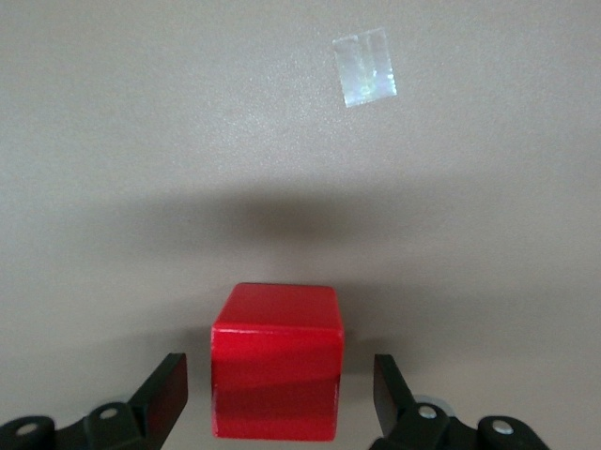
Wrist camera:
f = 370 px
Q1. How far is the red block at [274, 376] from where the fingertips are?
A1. Something like 3.0 centimetres.

